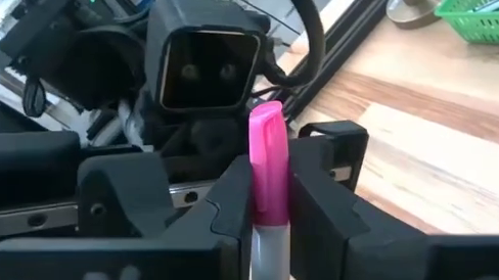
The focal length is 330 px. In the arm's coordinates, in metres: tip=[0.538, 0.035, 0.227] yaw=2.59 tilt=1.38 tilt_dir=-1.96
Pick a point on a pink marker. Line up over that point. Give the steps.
Pink marker: pixel (269, 139)
Going straight down, the gripper lands: below the picture
Gap right in the picture ≈ 0.009 m
Gap up in the picture ≈ -0.007 m (measured parallel to the ground, though from here the point appears above the landing spot)
Picture right, in the arm's axes = (cos(yaw), sin(yaw)) = (cos(2.59), sin(2.59)) = (-0.852, 0.524)
Picture up, in the arm's axes = (-sin(yaw), cos(yaw)) = (-0.524, -0.852)
Move = gap right * picture right + gap up * picture up = 0.009 * (-0.852, 0.524) + (-0.007) * (-0.524, -0.852) = (-0.004, 0.011) m
Goal = tip + move = (0.538, 0.035) + (-0.004, 0.011) = (0.534, 0.046) m
Distance to move = sqrt((-0.004)^2 + 0.011^2) = 0.012 m
Already lined up (within 0.02 m)? 0.012 < 0.02, so yes
